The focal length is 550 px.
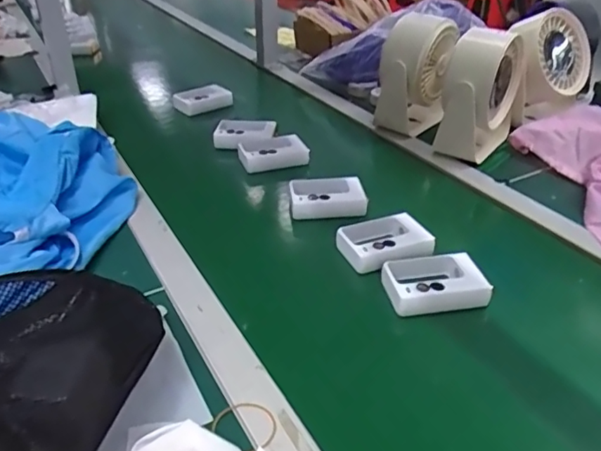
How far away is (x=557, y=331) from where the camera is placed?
879mm

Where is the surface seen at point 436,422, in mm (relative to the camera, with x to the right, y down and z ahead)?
(144, 209, 578)

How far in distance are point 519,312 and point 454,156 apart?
28.7cm

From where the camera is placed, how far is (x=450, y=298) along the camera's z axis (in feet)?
1.768

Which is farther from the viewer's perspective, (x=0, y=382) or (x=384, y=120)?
(x=384, y=120)

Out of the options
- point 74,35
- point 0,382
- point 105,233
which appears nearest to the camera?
point 0,382

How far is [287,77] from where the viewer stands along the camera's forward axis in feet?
3.961

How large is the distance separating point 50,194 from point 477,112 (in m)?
0.561

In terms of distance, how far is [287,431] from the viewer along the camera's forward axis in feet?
1.387

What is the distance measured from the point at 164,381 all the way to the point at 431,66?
60.2 centimetres

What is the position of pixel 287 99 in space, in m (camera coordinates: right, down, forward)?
(-0.028, -0.279, 1.204)

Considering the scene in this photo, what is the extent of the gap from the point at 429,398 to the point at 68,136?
0.524m

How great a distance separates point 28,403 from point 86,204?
1.046 ft

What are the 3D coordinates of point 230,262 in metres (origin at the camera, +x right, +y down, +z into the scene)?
(-0.152, 0.080, 1.179)

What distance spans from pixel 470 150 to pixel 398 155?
5.78 inches

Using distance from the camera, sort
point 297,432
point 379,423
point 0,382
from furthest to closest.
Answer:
point 379,423 > point 297,432 > point 0,382

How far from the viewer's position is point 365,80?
1025mm

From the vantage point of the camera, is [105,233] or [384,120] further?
[384,120]

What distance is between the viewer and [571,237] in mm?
797

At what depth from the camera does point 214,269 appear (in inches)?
46.15

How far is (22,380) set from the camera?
388mm

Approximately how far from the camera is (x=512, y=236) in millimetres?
838

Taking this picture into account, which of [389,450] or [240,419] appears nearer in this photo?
[240,419]
